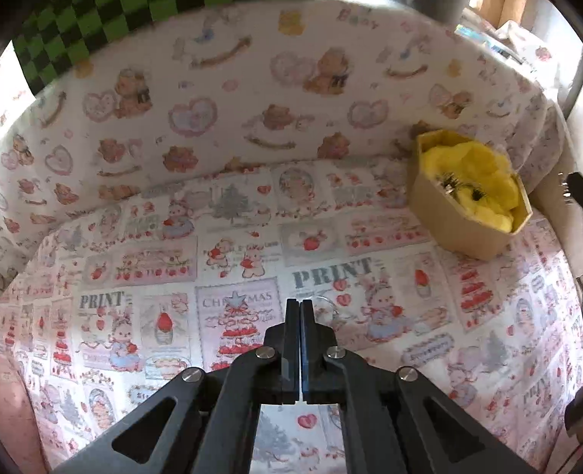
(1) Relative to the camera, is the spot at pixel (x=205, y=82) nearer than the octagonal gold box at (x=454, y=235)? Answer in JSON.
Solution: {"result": true}
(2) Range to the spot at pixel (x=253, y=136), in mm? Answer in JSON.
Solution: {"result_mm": 168}
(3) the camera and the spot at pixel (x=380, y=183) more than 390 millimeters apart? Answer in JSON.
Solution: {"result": false}
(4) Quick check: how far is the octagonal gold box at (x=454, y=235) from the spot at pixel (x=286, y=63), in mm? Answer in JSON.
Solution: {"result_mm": 166}
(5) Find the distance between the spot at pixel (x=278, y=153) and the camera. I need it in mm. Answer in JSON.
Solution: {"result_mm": 188}
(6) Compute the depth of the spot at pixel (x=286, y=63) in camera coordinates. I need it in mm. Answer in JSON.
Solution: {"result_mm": 119}
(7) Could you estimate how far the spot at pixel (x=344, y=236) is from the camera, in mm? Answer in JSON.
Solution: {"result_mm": 163}
